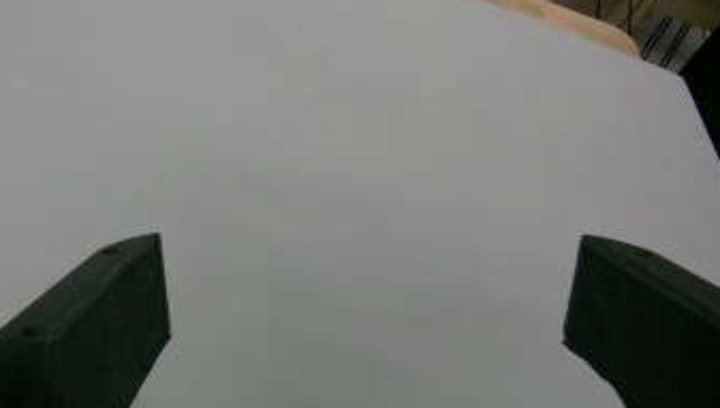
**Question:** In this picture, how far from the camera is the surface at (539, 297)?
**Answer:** 19.0 cm

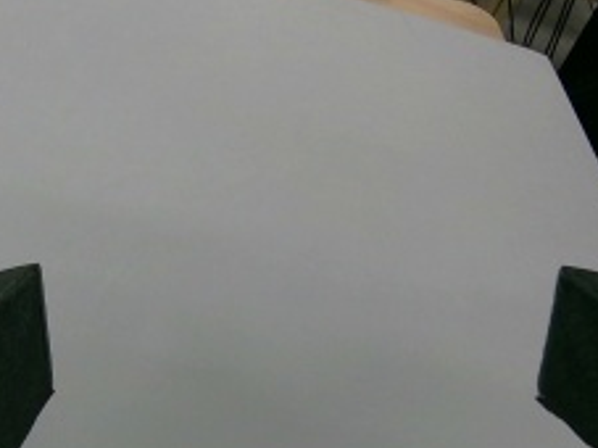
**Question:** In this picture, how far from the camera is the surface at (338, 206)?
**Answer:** 23.2 cm

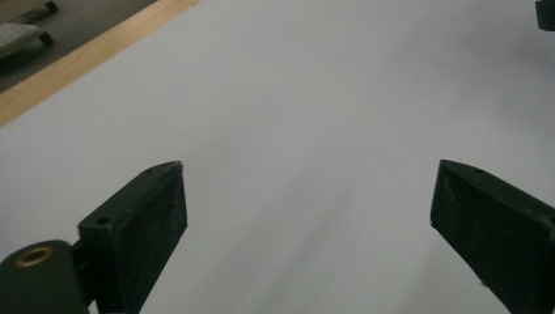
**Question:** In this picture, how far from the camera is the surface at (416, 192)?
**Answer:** 20.6 cm

